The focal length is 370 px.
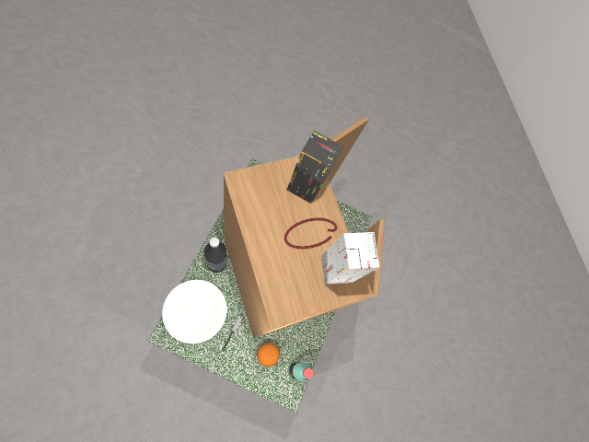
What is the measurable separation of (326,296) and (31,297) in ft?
6.571

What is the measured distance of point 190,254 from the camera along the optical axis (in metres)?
2.340

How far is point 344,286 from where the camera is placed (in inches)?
35.48

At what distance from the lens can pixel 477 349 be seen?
246.3 centimetres

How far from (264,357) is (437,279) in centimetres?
169.0

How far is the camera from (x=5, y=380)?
195.7cm

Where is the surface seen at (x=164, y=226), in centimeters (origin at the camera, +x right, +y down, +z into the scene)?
(-83.2, 3.8, 236.7)

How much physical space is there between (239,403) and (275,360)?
100.5cm

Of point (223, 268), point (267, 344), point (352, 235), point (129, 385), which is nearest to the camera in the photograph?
point (352, 235)

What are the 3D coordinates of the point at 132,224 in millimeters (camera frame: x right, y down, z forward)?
(-1025, 20, 2338)

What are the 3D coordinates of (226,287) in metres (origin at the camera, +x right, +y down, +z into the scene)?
(-0.260, 0.257, 1.425)

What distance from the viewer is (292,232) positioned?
0.923 metres

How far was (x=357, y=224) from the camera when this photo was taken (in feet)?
5.279

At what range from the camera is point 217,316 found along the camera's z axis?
137.5 cm

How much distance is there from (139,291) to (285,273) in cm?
163.6

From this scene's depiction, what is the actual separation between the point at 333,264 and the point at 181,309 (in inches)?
30.69

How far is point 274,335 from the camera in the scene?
1.398 metres

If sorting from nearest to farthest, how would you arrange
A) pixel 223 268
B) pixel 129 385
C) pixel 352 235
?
1. pixel 352 235
2. pixel 223 268
3. pixel 129 385

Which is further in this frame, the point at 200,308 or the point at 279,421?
the point at 279,421

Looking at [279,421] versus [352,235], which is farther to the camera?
[279,421]

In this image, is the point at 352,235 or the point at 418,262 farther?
the point at 418,262

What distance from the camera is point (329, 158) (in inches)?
30.84

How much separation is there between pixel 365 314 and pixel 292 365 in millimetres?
1199
